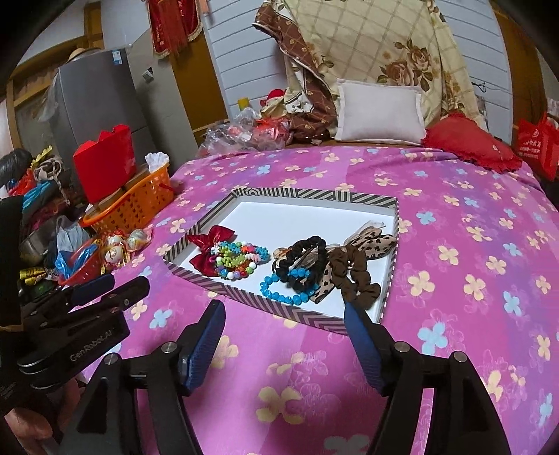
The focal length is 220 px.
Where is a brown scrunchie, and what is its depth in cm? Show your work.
Position in the image: (340, 259)
Edges: (335, 286), (367, 271)
Size in pixels = sqrt((367 - 335)^2 + (286 - 271)^2) = 35 px
True size: about 4.0 cm
Depth = focal length * true size / size in pixels = 220 * 4.0 / 35 = 25.1 cm
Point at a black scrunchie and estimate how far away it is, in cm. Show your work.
Position in the image: (299, 248)
Edges: (285, 282), (325, 242)
Size in pixels = sqrt((325 - 285)^2 + (282 - 242)^2) = 57 px
True size: about 7.0 cm
Depth = focal length * true size / size in pixels = 220 * 7.0 / 57 = 27.0 cm
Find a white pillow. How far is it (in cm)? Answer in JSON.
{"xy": [375, 112], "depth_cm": 72.9}
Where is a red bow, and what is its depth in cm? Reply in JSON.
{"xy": [218, 234], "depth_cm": 35.5}
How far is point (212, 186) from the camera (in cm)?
61.2
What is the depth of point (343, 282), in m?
0.230
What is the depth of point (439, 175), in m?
0.411
